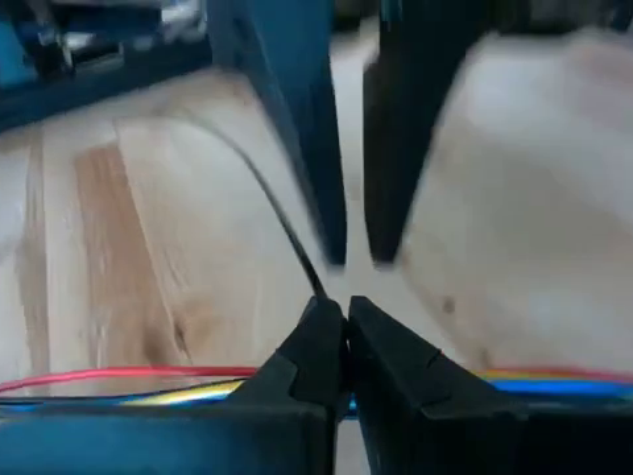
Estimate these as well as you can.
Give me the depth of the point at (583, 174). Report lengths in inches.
7.8 inches
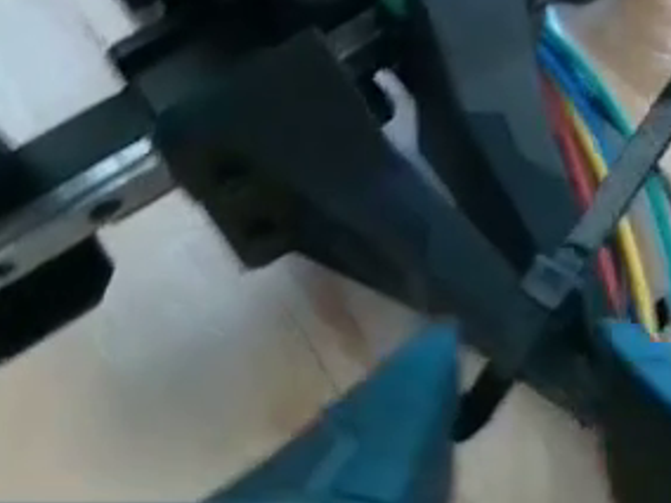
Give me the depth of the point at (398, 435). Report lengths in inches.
2.7 inches
